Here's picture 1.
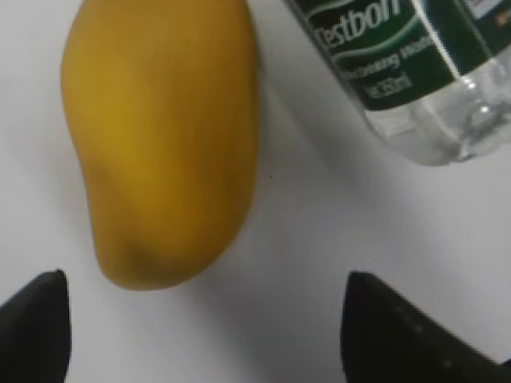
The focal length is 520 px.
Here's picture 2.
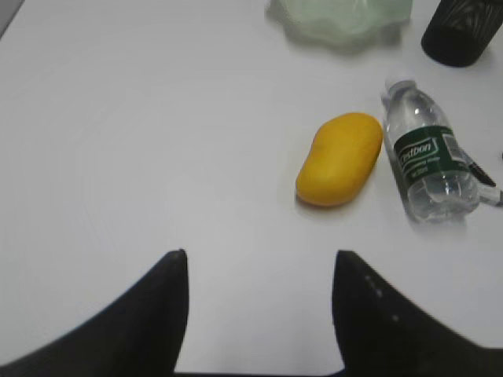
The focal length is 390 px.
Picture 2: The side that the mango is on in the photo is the right.
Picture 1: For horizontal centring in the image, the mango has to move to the right.
